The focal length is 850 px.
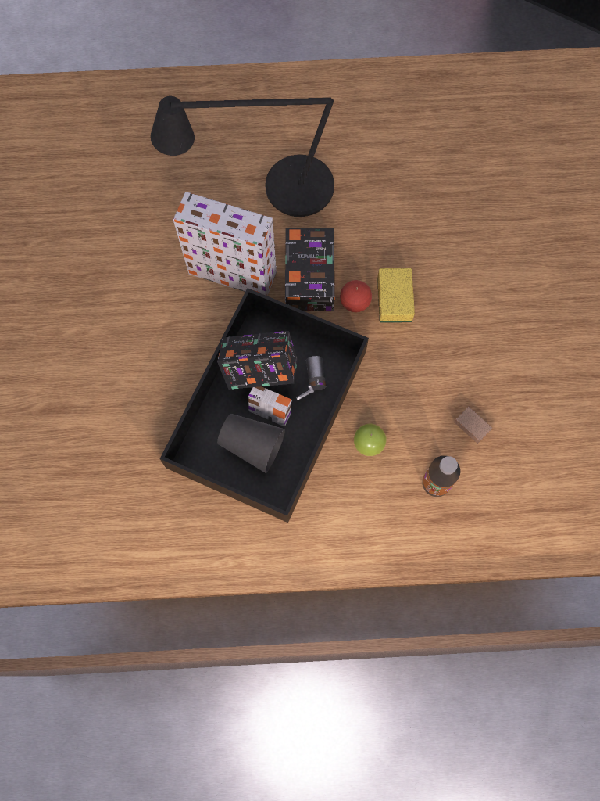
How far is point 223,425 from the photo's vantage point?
159.0 centimetres

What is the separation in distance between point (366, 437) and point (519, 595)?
0.911 metres

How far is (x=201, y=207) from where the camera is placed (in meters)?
1.567

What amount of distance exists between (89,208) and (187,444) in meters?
0.572

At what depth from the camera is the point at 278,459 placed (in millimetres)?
1649

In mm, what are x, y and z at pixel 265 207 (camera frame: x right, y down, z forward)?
(-74, -412, 1821)

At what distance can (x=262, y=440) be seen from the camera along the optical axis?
157.1 cm

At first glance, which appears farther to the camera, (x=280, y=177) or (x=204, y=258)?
(x=280, y=177)

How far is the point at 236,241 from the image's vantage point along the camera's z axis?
1.556m

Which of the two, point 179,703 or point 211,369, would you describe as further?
point 179,703

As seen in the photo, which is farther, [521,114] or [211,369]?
[521,114]

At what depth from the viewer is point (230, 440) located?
5.201ft

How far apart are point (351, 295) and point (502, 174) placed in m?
0.461

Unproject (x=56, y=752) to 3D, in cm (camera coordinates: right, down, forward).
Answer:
(-61.3, 88.6, 214.2)

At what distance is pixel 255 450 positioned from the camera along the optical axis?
1571mm

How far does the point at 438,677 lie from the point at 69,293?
1.323m

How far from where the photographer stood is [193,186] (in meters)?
1.838

